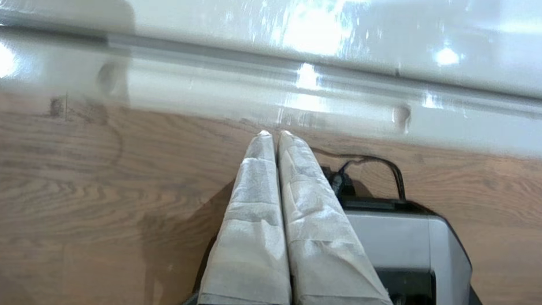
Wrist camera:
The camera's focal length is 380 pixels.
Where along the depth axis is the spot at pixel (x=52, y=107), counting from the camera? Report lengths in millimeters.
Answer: 681 millimeters.
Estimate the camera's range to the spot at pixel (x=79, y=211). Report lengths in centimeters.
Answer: 73.5 centimeters.
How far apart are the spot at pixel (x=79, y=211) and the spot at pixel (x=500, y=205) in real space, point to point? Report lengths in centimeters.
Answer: 96.1 centimeters.
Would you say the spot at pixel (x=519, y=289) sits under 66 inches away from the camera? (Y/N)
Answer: Y.
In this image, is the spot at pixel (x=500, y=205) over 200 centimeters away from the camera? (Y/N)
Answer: N.
